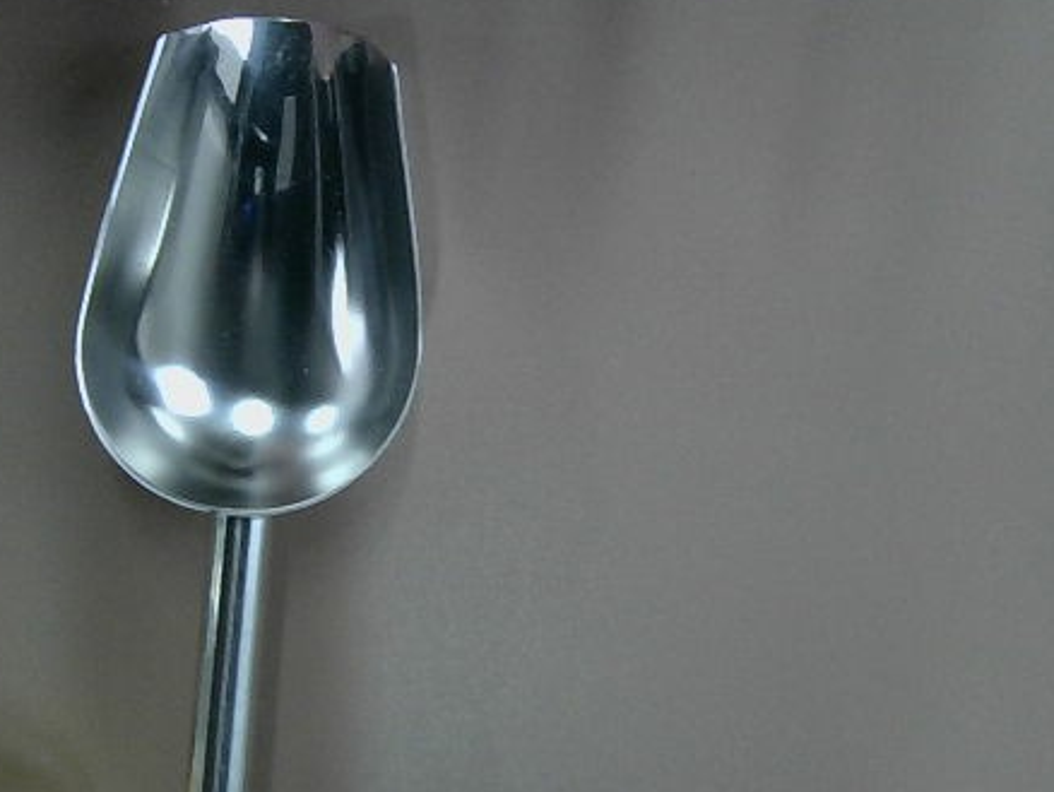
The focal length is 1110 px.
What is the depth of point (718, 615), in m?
0.38
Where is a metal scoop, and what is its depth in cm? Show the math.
Location: (249, 304)
Edge pixels: (79, 382), (376, 456)
Size in the image = sqrt((376 - 79)**2 + (456 - 382)**2) = 306 px
Physical size ~ 8.6 cm
Distance from the camera = focal length * physical size / size in the image = 1110 * 8.6 / 306 = 31.2 cm
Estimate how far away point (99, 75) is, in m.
0.34
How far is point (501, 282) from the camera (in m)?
0.36
